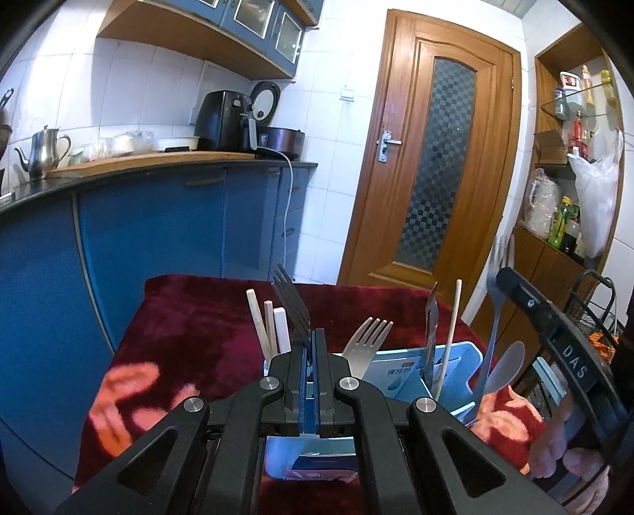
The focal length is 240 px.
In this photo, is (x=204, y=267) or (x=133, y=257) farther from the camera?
(x=204, y=267)

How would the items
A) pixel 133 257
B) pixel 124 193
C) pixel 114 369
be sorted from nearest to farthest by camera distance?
1. pixel 114 369
2. pixel 124 193
3. pixel 133 257

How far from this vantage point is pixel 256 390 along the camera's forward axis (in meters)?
0.07

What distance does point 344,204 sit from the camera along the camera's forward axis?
1378 mm

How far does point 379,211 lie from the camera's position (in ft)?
4.28

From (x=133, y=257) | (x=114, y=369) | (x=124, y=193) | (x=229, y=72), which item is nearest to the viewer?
(x=114, y=369)

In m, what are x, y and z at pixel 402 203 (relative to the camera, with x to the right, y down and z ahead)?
(0.500, -0.371, 1.251)

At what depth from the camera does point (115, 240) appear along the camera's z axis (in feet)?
1.24

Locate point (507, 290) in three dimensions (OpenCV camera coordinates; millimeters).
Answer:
(145, 14, 138)

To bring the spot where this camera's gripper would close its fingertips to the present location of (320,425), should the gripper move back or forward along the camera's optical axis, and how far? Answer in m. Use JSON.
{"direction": "back", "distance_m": 0.067}

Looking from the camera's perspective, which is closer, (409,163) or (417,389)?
(417,389)

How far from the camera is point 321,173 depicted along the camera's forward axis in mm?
1347

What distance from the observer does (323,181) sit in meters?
1.36

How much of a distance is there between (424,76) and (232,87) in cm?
109.2

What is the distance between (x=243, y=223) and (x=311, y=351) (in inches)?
32.35

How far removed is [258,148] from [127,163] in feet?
2.60

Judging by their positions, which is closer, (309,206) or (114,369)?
(114,369)

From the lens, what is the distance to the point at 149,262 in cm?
49.2

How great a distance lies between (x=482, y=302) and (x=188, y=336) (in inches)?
58.29

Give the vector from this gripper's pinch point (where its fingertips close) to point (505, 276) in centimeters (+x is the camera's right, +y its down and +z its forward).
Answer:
(14.6, -3.1, 1.1)

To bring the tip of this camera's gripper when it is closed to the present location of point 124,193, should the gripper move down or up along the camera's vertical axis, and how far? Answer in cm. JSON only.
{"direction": "up", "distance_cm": 18.9}

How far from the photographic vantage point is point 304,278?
1.65 metres

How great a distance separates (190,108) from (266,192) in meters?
0.63

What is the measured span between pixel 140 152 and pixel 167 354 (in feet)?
2.33

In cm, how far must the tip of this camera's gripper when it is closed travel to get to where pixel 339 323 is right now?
25.3

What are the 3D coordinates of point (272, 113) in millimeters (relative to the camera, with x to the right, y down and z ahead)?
(-237, -940, 1233)

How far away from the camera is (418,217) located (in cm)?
126.0
